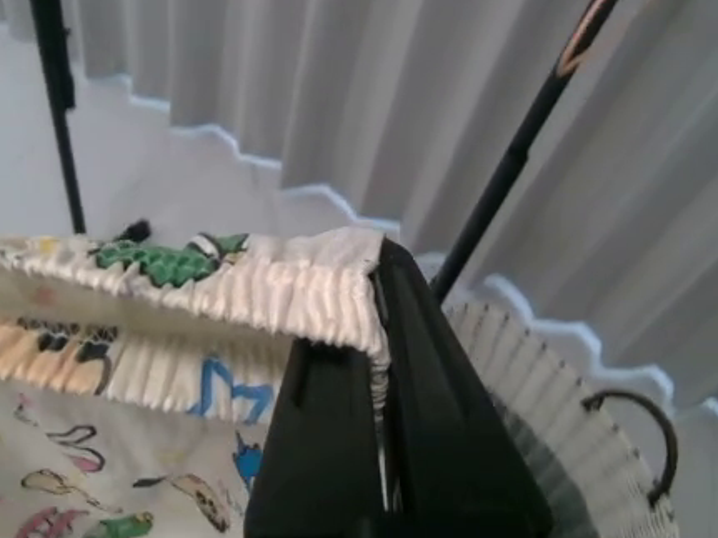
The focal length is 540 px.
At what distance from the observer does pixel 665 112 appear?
1.040 meters

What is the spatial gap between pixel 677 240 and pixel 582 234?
18.4 cm

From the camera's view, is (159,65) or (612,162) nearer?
(612,162)

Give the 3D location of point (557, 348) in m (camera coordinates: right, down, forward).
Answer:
(0.508, 0.207, 1.427)

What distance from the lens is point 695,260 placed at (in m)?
1.175

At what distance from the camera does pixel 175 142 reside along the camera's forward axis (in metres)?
1.588

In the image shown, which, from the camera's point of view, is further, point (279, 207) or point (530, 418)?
point (279, 207)

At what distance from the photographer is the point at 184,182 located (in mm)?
1487

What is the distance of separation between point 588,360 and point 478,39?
843 millimetres

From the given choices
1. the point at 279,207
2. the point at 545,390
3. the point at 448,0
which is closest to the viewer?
the point at 545,390

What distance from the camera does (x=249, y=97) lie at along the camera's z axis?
1.481 metres

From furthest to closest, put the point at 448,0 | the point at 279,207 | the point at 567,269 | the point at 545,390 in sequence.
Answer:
1. the point at 279,207
2. the point at 567,269
3. the point at 448,0
4. the point at 545,390

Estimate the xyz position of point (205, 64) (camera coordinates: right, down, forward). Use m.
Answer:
(-0.439, -0.586, 1.501)

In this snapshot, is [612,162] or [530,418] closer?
[530,418]

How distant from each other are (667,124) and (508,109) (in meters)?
0.295

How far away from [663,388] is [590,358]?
18.8 cm

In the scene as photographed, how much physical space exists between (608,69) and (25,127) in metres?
1.481

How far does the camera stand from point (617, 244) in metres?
1.236

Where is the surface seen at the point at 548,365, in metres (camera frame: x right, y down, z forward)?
(0.276, 0.142, 0.809)

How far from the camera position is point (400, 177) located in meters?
1.429

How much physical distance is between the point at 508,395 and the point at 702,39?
2.267ft

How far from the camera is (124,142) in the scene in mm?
1532

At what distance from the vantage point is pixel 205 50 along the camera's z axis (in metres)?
1.473
